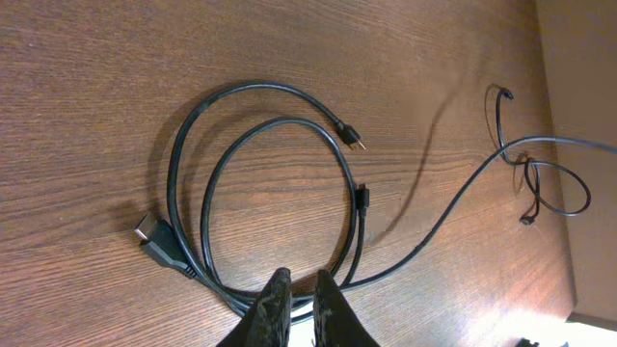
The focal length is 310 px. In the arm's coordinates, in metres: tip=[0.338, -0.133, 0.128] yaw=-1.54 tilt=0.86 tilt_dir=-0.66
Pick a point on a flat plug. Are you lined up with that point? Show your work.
Flat plug: pixel (154, 236)
Spot straight below the gripper: (185, 253)
Gap right in the image ~ -0.019 m
Gap up in the image ~ 0.011 m
Image right, in the arm's axes = (cos(yaw), sin(yaw)) = (cos(-1.54), sin(-1.54)) = (0.031, -1.000)
Image up, in the arm's axes = (-sin(yaw), cos(yaw)) = (1.000, 0.031)
Move = gap right * image right + gap up * image up = -0.019 * (0.031, -1.000) + 0.011 * (1.000, 0.031) = (0.010, 0.019) m
Goal = tip + move = (0.338, -0.133) + (0.010, 0.019) = (0.348, -0.114) m
Distance to move = sqrt(0.010**2 + 0.019**2) = 0.021 m
Lined up (within 0.02 m)? 0.021 >= 0.02, so no
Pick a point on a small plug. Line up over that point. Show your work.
Small plug: pixel (356, 143)
Spot straight below the gripper: (185, 253)
Gap right in the image ~ 0.164 m
Gap up in the image ~ 0.102 m
Image right, in the arm's axes = (cos(yaw), sin(yaw)) = (cos(-1.54), sin(-1.54)) = (0.031, -1.000)
Image up, in the arm's axes = (-sin(yaw), cos(yaw)) = (1.000, 0.031)
Move = gap right * image right + gap up * image up = 0.164 * (0.031, -1.000) + 0.102 * (1.000, 0.031) = (0.107, -0.161) m
Goal = tip + move = (0.338, -0.133) + (0.107, -0.161) = (0.445, -0.294) m
Distance to move = sqrt(0.107**2 + (-0.161)**2) = 0.193 m
Lined up already (within 0.02 m)? 0.193 >= 0.02, so no
